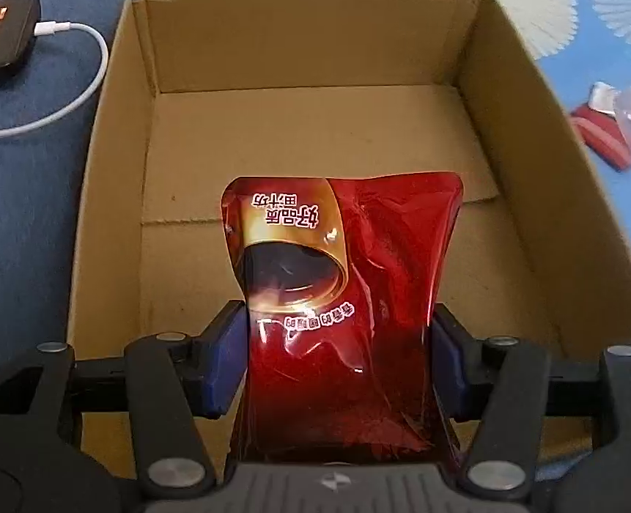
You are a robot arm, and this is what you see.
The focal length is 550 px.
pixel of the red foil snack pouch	(341, 278)
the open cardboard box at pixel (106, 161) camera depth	296mm
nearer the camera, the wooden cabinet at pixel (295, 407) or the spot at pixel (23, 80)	no wooden cabinet in this image
